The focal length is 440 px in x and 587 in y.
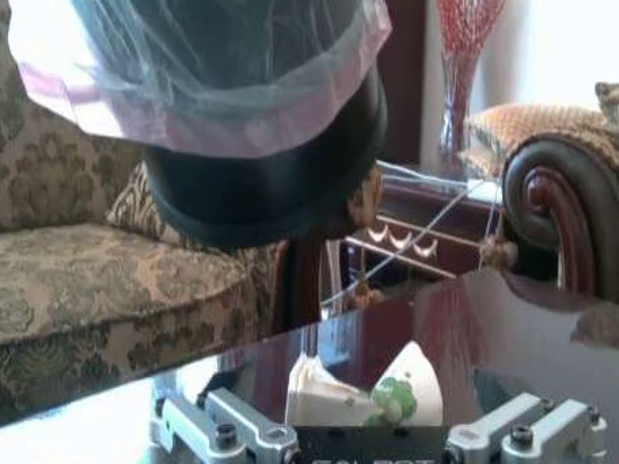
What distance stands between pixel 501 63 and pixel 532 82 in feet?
0.58

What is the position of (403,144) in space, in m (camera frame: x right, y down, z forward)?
(0.520, -0.360, 2.389)

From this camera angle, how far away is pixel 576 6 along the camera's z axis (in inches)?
68.81

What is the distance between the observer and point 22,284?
0.72 m

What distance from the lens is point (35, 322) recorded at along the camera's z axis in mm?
648

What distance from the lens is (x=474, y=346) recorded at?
0.44 metres

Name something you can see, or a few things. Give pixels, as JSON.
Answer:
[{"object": "wad", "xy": [323, 398]}]

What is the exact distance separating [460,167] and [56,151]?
60.46 inches

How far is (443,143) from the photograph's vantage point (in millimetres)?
2081

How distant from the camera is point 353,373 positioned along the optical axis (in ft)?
1.27

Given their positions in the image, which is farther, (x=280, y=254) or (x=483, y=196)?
(x=483, y=196)

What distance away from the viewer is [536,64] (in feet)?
6.20

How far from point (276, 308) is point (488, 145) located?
105.9cm

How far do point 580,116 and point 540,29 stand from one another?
1.853 ft

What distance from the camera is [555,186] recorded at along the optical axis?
1000mm

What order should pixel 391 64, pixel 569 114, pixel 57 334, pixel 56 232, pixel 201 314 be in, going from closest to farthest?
pixel 57 334 < pixel 201 314 < pixel 56 232 < pixel 569 114 < pixel 391 64

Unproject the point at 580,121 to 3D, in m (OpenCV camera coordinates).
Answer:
(0.906, -0.277, 1.414)

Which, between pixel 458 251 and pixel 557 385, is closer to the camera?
pixel 557 385
